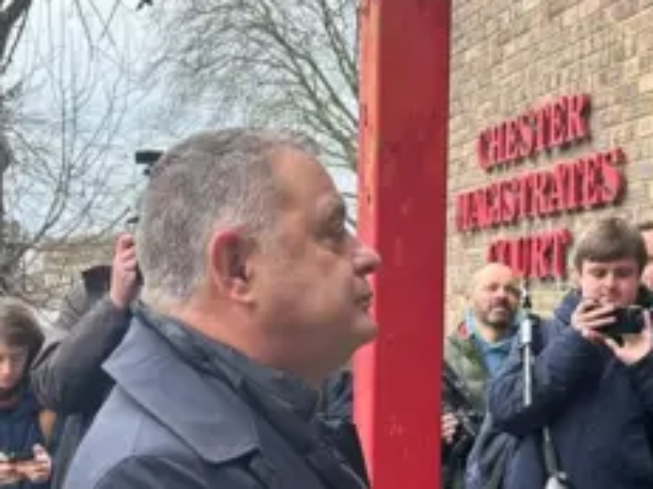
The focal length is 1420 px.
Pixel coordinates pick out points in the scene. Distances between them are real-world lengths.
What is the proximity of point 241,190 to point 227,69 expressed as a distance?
21365mm

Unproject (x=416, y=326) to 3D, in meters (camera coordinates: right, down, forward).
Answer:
(0.21, 0.19, 3.22)

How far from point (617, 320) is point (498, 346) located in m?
0.98

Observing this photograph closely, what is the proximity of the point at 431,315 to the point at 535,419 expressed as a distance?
47.8 inches

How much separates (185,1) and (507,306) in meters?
10.4

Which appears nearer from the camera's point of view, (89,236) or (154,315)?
(154,315)

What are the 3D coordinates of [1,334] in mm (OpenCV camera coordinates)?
(-1093, 307, 4850)

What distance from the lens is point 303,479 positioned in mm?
1728

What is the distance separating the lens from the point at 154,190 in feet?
6.39

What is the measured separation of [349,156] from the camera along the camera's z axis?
21.8 meters

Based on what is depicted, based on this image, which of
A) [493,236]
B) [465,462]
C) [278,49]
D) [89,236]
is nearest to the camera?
[465,462]

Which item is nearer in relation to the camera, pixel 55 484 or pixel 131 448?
pixel 131 448

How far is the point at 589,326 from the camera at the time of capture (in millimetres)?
4174

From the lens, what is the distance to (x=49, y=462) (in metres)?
4.81

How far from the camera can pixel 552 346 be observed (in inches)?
167

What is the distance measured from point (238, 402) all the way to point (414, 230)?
1.50 metres

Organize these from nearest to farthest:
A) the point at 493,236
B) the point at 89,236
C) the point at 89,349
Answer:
the point at 89,349, the point at 493,236, the point at 89,236

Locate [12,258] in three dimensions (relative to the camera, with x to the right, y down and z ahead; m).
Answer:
(-2.72, 0.13, 12.54)

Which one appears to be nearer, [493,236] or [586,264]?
[586,264]

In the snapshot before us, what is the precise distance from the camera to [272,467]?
5.58 ft

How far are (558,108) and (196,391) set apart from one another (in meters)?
5.09

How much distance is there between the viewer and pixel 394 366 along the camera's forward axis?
3.22 m

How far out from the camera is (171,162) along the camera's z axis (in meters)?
1.94
